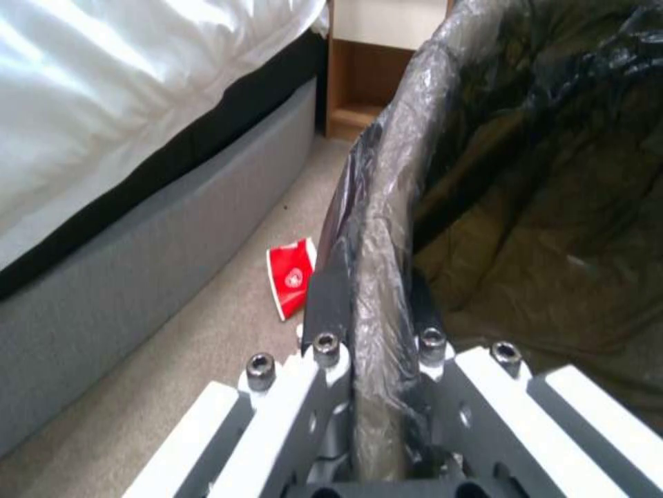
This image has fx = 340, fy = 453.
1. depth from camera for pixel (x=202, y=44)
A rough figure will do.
48 cm.
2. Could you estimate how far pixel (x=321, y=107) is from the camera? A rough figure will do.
131 cm.
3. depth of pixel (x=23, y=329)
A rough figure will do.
39 cm.
